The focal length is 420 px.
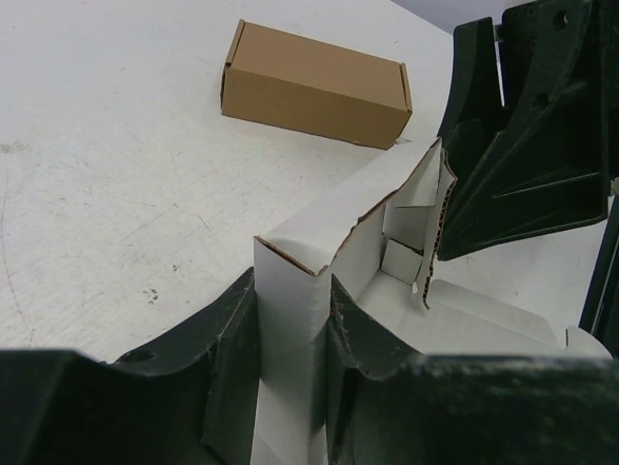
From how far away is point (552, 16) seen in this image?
0.168m

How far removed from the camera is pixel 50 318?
0.250 meters

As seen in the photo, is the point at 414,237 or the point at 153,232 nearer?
the point at 414,237

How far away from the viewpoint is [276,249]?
0.365 ft

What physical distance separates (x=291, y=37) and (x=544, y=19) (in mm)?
304

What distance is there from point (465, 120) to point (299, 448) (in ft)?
0.595

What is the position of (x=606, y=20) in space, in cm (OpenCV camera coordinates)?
(11.5, -8.2, 15.9)

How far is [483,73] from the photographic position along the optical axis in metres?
0.216

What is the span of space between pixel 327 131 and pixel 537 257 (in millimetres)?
236

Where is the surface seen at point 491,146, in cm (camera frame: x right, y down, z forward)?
(8.4, -4.0, 19.0)

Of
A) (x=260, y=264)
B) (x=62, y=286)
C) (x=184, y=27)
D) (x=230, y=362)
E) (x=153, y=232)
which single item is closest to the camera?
(x=230, y=362)

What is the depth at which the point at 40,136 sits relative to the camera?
335 mm

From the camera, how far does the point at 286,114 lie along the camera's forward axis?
0.403 meters

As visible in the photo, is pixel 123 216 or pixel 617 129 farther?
pixel 123 216

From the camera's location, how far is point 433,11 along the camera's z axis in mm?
718

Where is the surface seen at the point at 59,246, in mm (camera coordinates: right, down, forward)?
(-172, 9, 281)

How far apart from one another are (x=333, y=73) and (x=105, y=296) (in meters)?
0.287

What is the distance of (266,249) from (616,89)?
0.161 m

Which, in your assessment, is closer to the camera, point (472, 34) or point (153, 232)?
point (472, 34)

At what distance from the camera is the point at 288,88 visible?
382 mm

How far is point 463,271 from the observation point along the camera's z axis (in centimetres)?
35.9

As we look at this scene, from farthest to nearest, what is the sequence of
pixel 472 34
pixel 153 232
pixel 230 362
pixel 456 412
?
pixel 153 232, pixel 472 34, pixel 230 362, pixel 456 412

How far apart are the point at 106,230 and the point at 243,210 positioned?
4.07 inches
